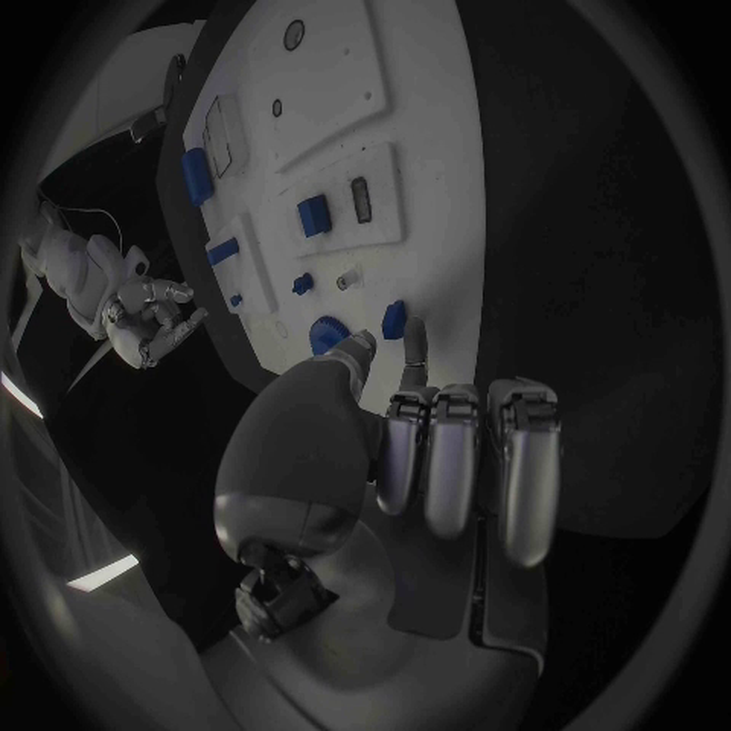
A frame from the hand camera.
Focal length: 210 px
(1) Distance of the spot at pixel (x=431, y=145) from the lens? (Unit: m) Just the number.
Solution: 0.09
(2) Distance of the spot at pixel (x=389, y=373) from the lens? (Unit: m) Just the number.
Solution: 0.20
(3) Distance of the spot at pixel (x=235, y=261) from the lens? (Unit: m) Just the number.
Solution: 0.22
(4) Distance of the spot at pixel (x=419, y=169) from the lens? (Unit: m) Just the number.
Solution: 0.10
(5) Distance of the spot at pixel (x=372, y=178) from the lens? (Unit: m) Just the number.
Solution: 0.11
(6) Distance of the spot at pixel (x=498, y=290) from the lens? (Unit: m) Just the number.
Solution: 0.12
